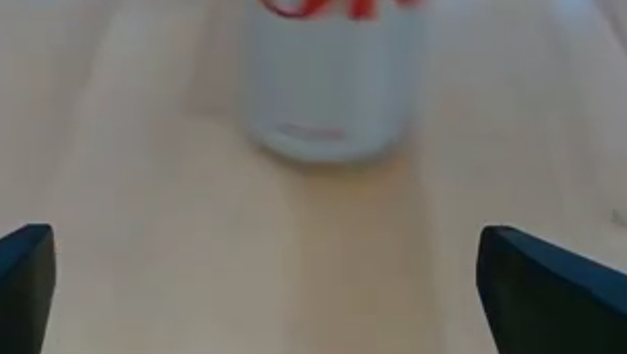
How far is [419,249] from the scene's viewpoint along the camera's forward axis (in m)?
0.23

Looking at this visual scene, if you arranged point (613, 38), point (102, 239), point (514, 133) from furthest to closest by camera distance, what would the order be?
point (613, 38), point (514, 133), point (102, 239)

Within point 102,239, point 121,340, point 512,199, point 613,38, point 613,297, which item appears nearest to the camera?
point 613,297

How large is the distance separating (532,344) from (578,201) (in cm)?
16.8

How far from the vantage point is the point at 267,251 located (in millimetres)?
231

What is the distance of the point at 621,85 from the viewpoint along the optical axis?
29.8 centimetres

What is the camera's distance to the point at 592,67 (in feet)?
1.00

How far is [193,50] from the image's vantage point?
304 millimetres

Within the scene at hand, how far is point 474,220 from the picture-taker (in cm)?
24.5

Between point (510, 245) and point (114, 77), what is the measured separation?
226mm

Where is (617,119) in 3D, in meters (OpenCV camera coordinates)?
(0.117, -0.023, 0.285)

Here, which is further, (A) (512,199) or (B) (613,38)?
(B) (613,38)

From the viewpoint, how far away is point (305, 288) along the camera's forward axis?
222mm

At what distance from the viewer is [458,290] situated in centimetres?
22.5

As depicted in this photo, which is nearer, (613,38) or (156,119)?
(156,119)

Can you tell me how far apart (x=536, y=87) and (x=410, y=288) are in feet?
0.39

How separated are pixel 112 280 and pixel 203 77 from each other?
4.30 inches

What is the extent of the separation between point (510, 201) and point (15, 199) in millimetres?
180

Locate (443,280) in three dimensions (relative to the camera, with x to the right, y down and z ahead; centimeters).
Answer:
(4.0, 3.3, 22.7)

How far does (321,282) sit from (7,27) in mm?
207

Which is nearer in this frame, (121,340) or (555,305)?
(555,305)

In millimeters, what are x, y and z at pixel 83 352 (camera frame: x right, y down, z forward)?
(-70, 54, 200)

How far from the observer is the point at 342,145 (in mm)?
253
